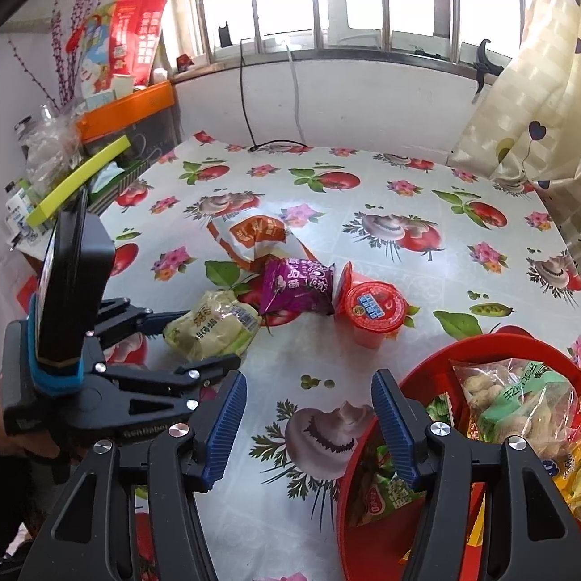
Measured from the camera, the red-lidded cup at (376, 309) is 0.175 m away.
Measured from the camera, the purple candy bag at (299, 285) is 0.202 m away.
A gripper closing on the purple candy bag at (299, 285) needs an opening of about 0.054 m.
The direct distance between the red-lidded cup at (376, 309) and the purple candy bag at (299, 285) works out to 0.060 m.
